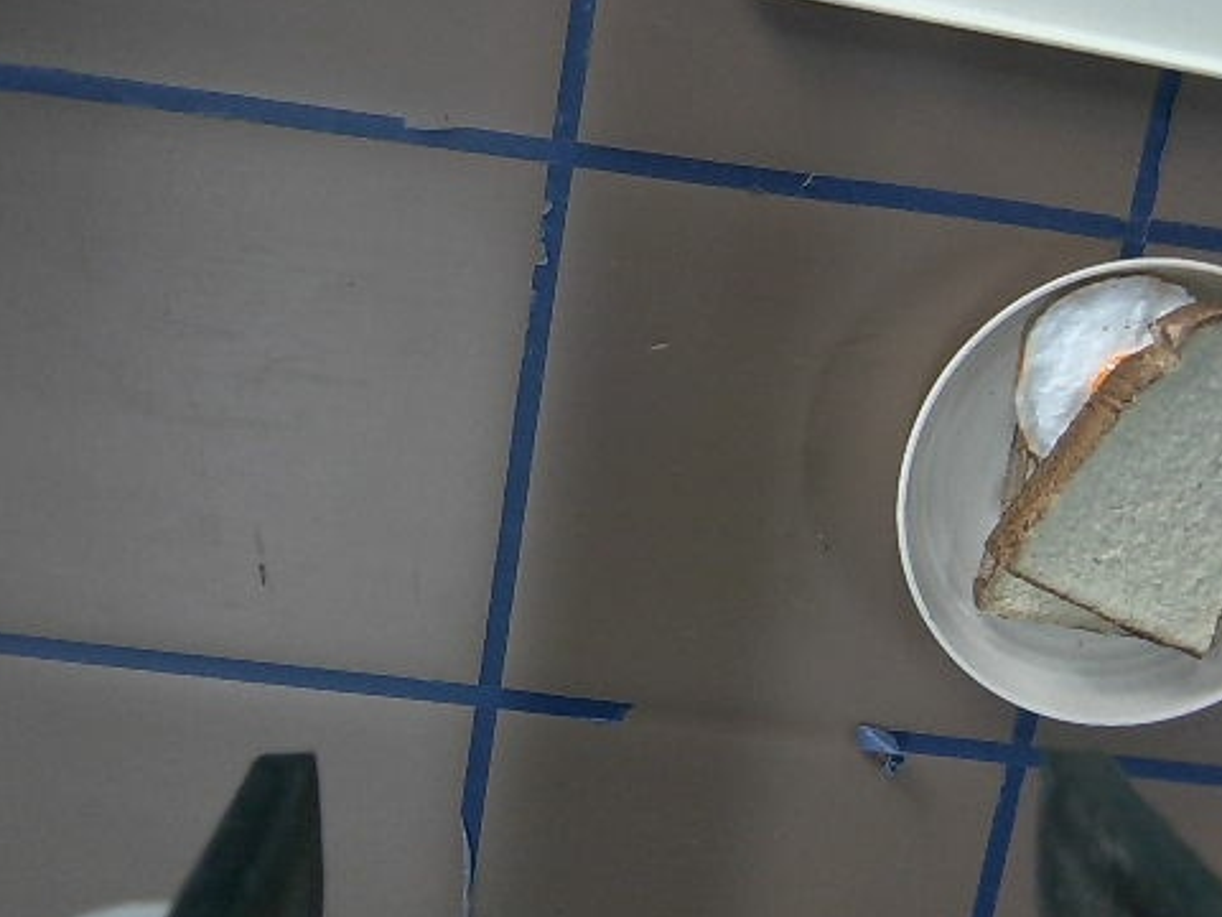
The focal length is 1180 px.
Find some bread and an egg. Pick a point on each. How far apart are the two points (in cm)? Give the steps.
Bread: pixel (1185, 462), depth ≈ 46.7 cm
Egg: pixel (1093, 327), depth ≈ 47.2 cm
Difference in the image plane ≈ 6.4 cm
Depth difference = 47.2 - 46.7 = 0.5 cm
Total distance = √(difference in the image plane² + depth difference²) = √(6.4² + 0.5²) = 6.4 cm
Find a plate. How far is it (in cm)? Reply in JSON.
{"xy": [1065, 673], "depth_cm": 51.3}
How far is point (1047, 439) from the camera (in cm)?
48.1
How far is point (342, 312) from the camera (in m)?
0.487
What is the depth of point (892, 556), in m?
0.514
